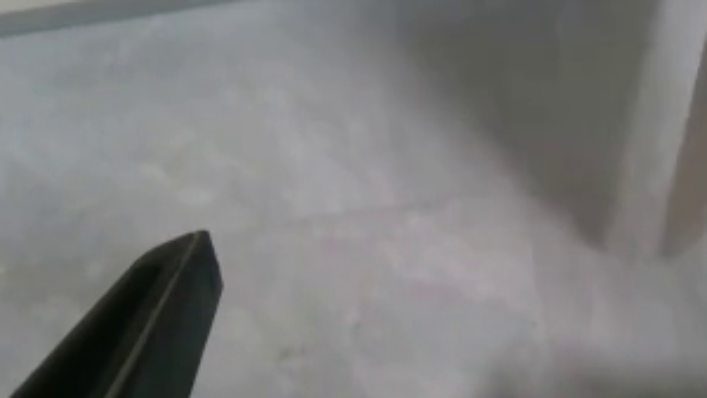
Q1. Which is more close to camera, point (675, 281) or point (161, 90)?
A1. point (675, 281)

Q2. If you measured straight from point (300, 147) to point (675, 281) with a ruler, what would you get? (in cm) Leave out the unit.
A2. 40.8

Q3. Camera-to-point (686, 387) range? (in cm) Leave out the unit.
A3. 70.1

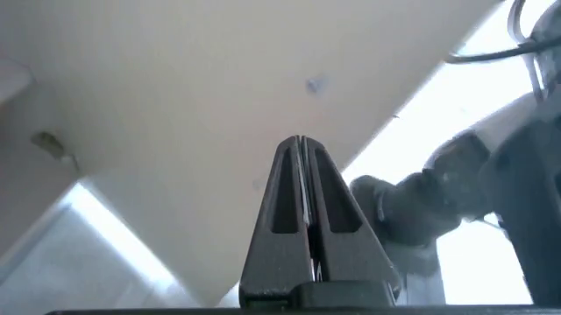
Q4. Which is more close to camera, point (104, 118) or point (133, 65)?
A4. point (133, 65)

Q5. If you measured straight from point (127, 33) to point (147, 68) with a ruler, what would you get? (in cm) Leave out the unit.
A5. 4.1

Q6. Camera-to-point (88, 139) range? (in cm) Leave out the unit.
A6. 46.4

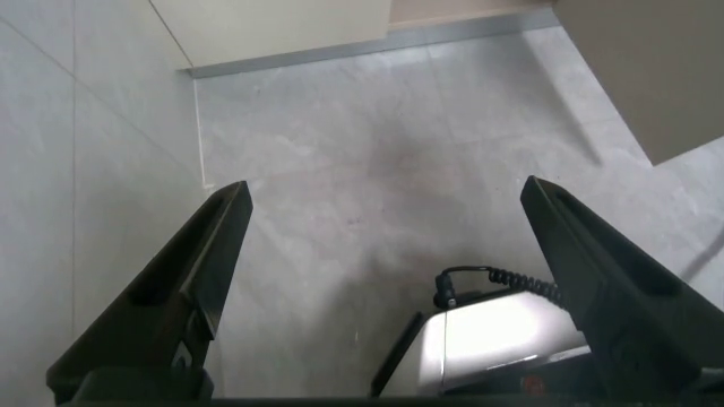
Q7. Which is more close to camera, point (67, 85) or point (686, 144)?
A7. point (67, 85)

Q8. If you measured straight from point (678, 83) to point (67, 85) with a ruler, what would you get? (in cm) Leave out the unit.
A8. 85.8

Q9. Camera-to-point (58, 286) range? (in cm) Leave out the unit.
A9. 33.6

